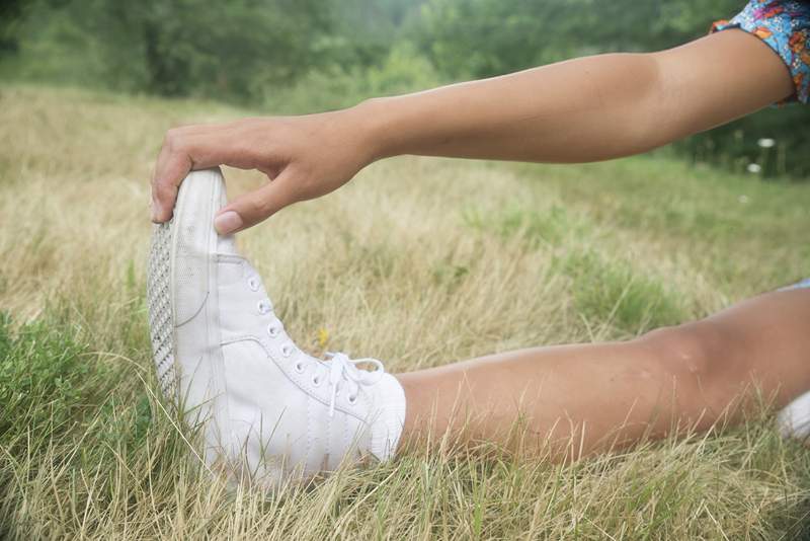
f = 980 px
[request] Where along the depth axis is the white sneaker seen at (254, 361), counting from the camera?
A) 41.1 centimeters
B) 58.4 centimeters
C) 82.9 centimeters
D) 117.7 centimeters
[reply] C
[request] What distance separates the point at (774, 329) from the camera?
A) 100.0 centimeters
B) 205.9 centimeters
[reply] A
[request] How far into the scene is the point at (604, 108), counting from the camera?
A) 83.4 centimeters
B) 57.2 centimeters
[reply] A
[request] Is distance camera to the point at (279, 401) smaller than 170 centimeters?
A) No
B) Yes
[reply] B
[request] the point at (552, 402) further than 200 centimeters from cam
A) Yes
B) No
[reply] B
